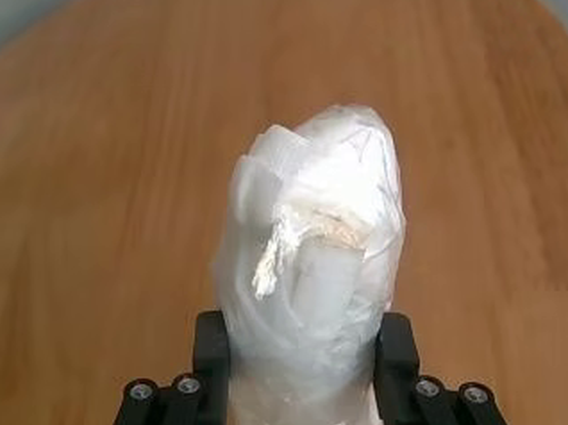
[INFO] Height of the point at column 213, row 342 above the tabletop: 10.7 cm
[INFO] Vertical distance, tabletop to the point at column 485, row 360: 0.0 cm
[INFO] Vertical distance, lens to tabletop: 22.2 cm
